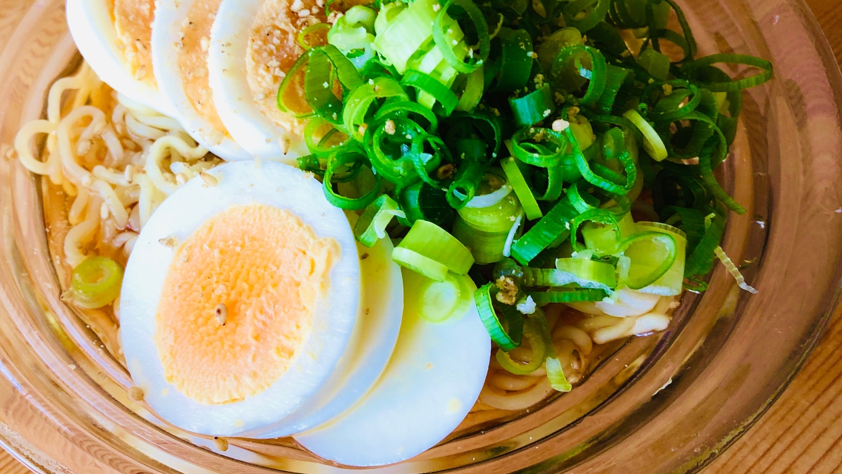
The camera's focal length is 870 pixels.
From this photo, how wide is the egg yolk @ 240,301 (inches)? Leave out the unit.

1.3

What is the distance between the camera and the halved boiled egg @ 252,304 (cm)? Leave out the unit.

18.2

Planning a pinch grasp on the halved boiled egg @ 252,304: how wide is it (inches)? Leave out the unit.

2.2

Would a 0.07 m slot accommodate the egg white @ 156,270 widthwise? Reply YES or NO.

YES

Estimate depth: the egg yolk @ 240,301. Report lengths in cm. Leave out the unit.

18.2

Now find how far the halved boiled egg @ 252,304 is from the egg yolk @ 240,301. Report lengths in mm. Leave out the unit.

3

